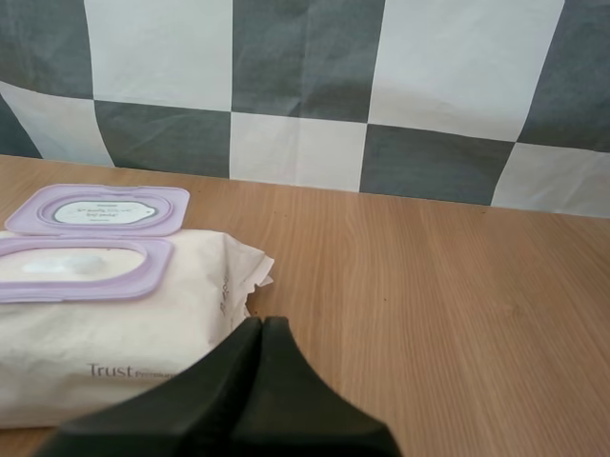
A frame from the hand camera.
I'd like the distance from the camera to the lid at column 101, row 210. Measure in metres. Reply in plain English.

In camera coordinates, the lid at column 101, row 210 has a depth of 0.264 m.

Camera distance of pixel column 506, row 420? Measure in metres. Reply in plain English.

Along the camera's viewing axis, pixel column 506, row 420 is 0.217 m out.

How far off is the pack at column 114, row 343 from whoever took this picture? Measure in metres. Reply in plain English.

The camera sees the pack at column 114, row 343 at a depth of 0.169 m.

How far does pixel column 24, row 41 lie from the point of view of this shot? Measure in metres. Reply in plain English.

Pixel column 24, row 41 lies at roughly 0.398 m from the camera.

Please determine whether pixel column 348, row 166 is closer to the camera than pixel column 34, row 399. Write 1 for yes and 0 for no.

0

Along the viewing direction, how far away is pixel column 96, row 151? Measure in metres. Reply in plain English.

The range from the camera to pixel column 96, row 151 is 0.449 m.

